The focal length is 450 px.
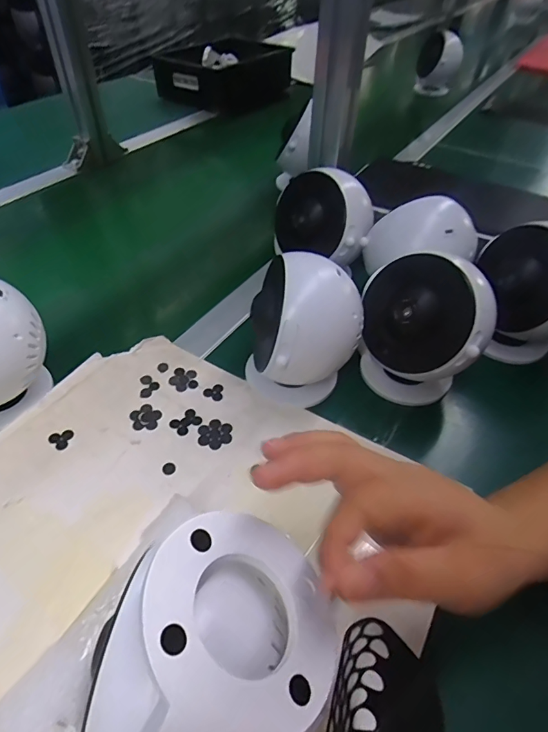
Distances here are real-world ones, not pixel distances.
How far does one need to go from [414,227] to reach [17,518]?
1.415 ft

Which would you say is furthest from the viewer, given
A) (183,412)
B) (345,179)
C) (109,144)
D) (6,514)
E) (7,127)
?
(7,127)

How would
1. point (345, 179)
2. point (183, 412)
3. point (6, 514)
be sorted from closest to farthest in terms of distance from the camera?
point (6, 514) → point (183, 412) → point (345, 179)

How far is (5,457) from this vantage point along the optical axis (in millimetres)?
356

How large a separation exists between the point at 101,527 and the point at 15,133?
1.069 meters

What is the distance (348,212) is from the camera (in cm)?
45.5

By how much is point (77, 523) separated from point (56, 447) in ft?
0.232

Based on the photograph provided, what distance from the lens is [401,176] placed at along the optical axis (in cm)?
66.9

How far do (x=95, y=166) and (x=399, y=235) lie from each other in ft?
1.956

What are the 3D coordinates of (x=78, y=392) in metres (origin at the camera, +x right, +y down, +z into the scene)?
(-0.176, 0.024, 0.403)

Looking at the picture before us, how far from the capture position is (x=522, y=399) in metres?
0.466

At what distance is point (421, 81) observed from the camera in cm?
119.3

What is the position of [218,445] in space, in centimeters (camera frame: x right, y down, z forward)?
(-4.6, 6.6, 37.4)

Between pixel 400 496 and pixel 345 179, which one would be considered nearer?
pixel 400 496

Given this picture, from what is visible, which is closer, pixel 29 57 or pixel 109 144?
pixel 109 144

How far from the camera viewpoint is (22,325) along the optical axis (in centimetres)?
34.7

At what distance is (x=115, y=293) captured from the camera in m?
1.341

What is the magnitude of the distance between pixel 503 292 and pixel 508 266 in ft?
0.084

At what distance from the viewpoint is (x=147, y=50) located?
1383 millimetres

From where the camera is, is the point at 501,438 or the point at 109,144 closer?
the point at 501,438

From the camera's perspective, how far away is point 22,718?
0.216m

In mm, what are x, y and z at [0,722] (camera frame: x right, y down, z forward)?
(-130, 170, 214)

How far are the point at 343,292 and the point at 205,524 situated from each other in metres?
0.215
